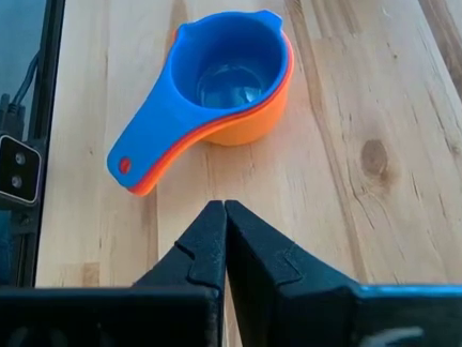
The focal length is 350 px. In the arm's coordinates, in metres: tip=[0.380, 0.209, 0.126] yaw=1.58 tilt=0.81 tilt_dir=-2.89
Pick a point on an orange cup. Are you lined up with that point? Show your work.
Orange cup: pixel (230, 80)
Going straight down, the gripper lands at: (261, 266)
Error right in the picture ≈ -0.011 m
Error up in the picture ≈ 0.130 m
Picture right, in the arm's axes = (cos(yaw), sin(yaw)) = (cos(1.58), sin(1.58)) = (-0.009, 1.000)
Picture up, in the arm's axes = (-sin(yaw), cos(yaw)) = (-1.000, -0.009)
Move = error right * picture right + error up * picture up = -0.011 * (-0.009, 1.000) + 0.130 * (-1.000, -0.009) = (-0.130, -0.012) m
Goal = tip + move = (0.380, 0.209) + (-0.130, -0.012) = (0.250, 0.197) m
Length of the move = sqrt((-0.130)^2 + (-0.012)^2) = 0.131 m
Lined up (within 0.02 m)? 0.131 >= 0.02, so no
